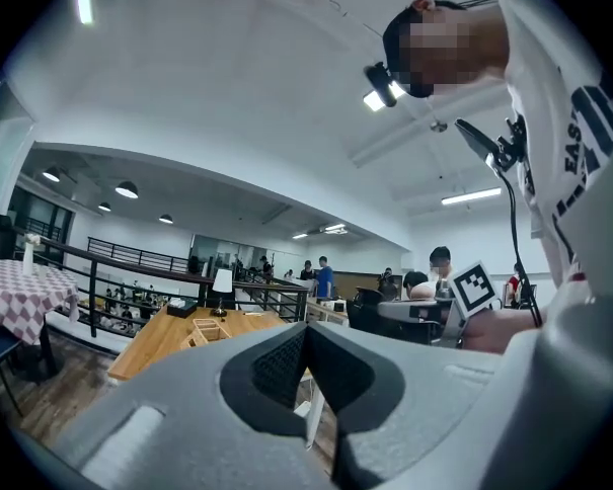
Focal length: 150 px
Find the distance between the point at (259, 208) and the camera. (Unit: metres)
5.77 meters.

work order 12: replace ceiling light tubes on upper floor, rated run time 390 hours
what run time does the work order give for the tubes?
390 hours

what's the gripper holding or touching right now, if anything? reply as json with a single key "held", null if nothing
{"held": null}

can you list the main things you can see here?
there's a wooden table with a small lamp, a checkered tablecloth, a dark railing, ceiling lights, a black and white square marker and several people.

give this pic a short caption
gripper's view of a busy upstairs room

